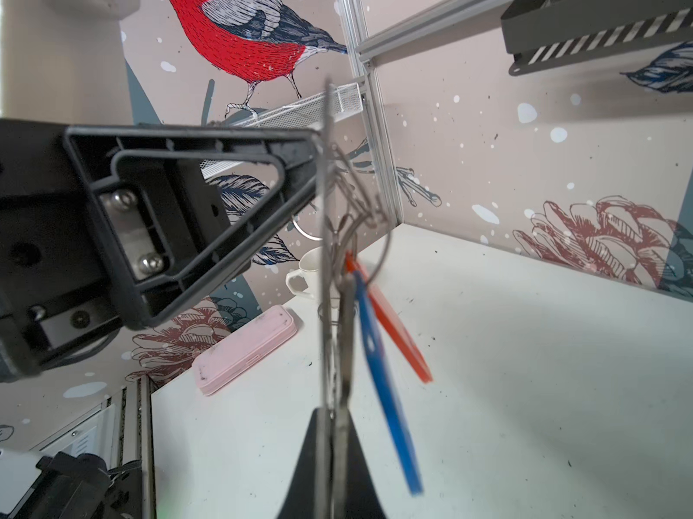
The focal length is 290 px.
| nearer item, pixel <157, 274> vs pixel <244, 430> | pixel <157, 274> |
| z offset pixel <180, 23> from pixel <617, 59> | 10 centimeters |
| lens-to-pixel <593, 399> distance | 36 centimeters |
